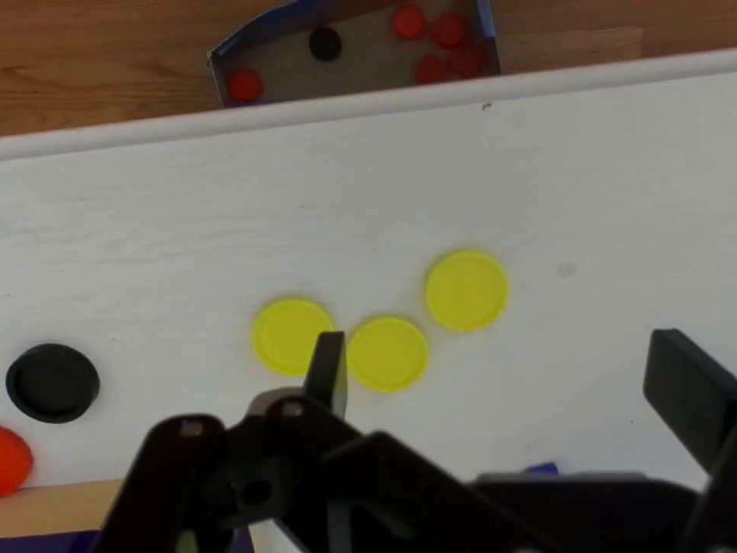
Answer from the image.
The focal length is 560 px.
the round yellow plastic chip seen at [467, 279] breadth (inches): 1.2
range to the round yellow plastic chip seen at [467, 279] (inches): 8.5
